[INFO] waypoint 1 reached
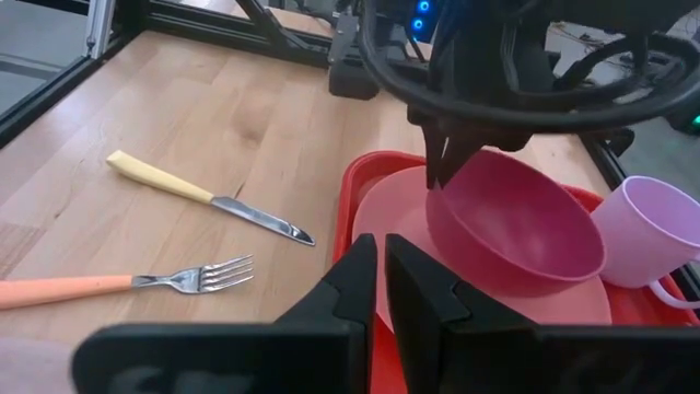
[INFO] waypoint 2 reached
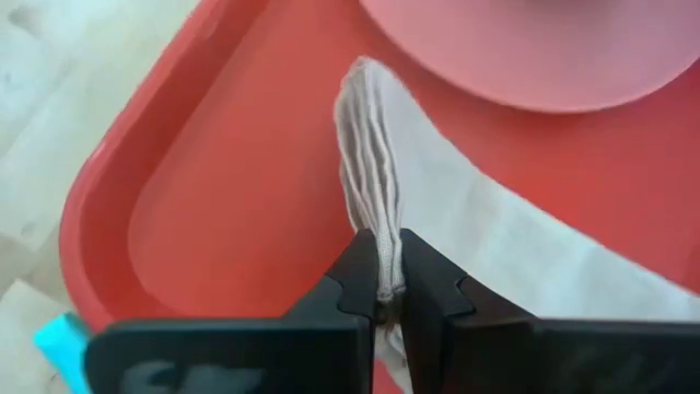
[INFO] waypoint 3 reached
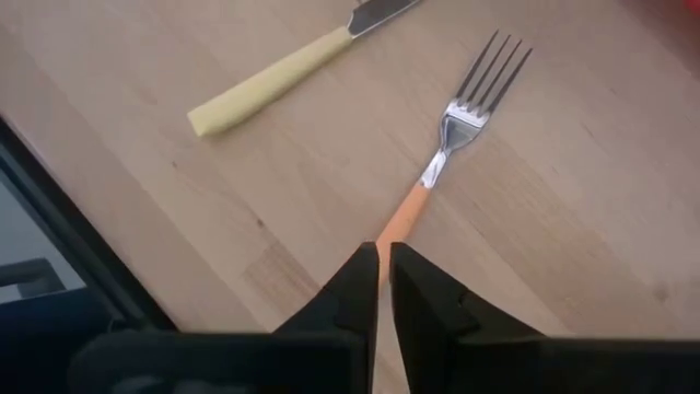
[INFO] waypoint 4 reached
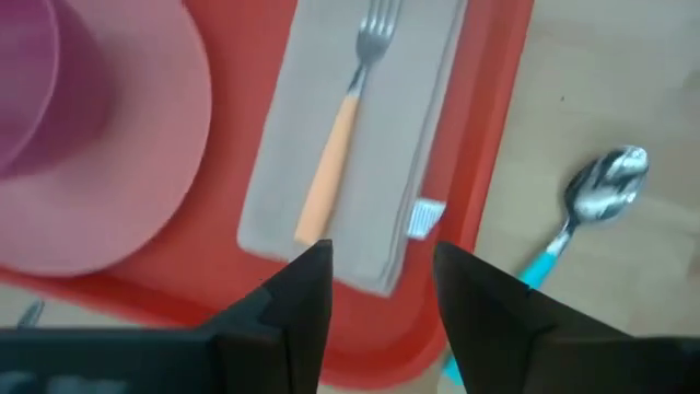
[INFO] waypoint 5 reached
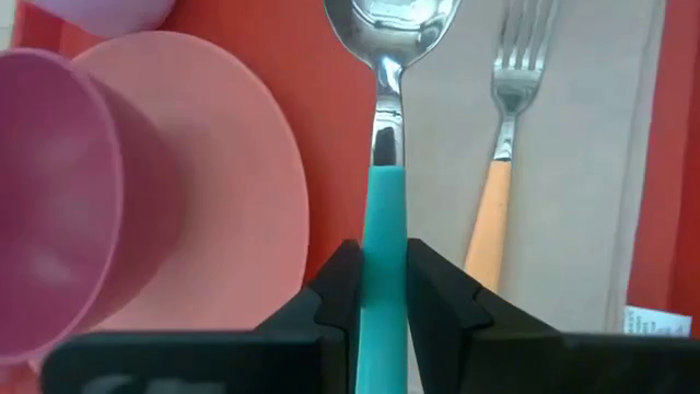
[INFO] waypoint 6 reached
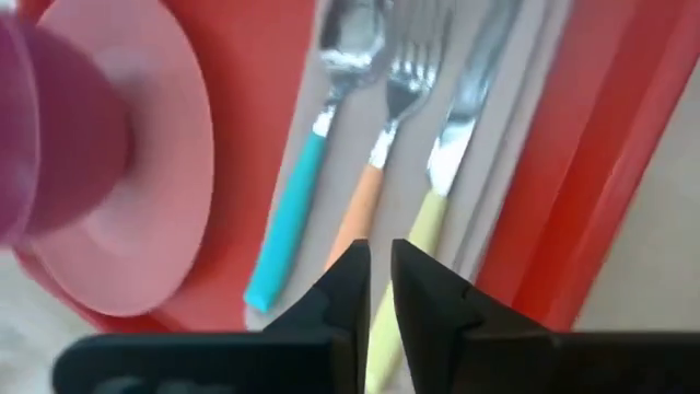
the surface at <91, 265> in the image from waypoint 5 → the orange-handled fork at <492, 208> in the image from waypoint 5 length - 24 cm.
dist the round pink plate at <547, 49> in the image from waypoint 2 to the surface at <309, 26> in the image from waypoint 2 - 15 cm.
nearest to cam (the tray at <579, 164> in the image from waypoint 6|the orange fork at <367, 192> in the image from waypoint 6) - The tray.
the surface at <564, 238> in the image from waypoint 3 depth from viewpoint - 20 cm.
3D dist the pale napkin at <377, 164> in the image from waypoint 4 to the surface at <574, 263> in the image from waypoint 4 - 15 cm.
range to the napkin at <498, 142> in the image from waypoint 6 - 15 cm.
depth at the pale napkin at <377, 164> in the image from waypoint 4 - 25 cm.
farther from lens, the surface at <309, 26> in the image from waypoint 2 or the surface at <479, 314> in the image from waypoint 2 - The surface at <309, 26> in the image from waypoint 2.
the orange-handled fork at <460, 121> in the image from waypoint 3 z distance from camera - 21 cm.
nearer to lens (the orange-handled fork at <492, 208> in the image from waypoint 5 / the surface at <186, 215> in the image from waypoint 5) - The orange-handled fork at <492, 208> in the image from waypoint 5.
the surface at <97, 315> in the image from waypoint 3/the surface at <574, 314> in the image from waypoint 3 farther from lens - The surface at <97, 315> in the image from waypoint 3.
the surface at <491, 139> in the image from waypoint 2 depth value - 21 cm.
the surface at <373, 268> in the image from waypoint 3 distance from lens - 8 cm.
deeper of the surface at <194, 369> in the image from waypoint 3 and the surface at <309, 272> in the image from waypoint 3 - The surface at <309, 272> in the image from waypoint 3.
